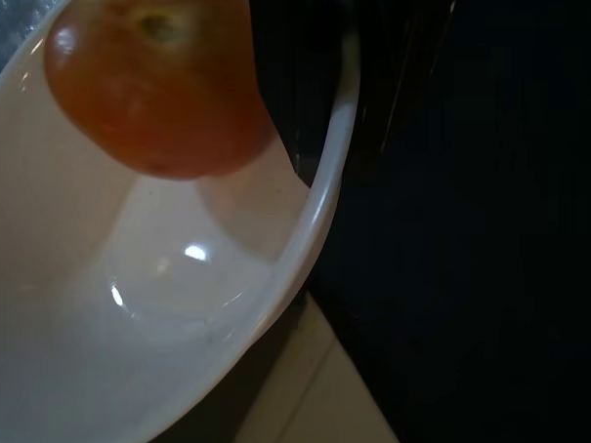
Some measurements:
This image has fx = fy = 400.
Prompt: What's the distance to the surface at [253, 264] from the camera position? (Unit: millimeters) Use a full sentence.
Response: Looking through the camera, the surface at [253, 264] is about 131 millimeters away.

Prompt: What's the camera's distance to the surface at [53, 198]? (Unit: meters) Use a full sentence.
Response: The surface at [53, 198] appears at a camera distance of 0.164 meters.

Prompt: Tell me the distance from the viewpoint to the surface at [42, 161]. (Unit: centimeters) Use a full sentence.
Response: The z-distance from the camera to the surface at [42, 161] is 16.7 centimeters.

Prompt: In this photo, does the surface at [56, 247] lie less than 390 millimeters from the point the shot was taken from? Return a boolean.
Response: True

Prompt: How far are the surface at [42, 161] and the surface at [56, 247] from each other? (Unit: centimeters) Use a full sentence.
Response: Taking depth into account, the surface at [42, 161] and the surface at [56, 247] are 3.7 centimeters apart.

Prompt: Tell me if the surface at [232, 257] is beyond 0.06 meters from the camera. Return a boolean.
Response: True

